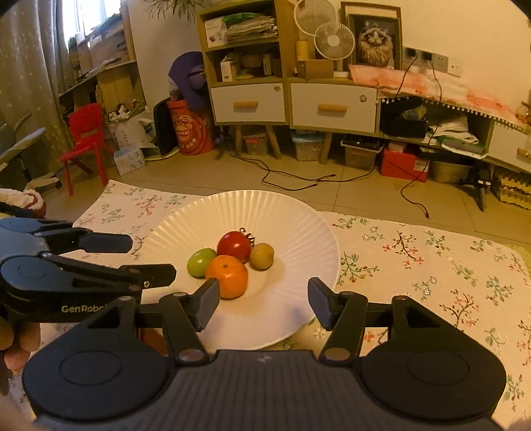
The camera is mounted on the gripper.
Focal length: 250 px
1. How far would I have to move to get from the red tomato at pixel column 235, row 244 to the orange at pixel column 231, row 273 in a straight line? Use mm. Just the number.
39
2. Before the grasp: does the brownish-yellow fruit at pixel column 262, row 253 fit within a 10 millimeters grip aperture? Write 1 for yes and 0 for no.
0
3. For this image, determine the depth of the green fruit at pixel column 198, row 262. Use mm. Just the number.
247
